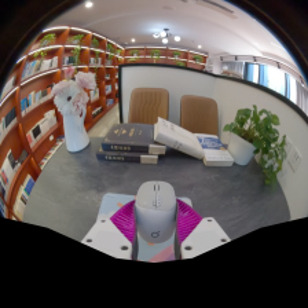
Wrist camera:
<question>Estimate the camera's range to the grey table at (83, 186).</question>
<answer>33.2 cm.</answer>
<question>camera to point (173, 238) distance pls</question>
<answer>23.0 cm.</answer>
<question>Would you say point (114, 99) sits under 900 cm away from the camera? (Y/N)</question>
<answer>Y.</answer>
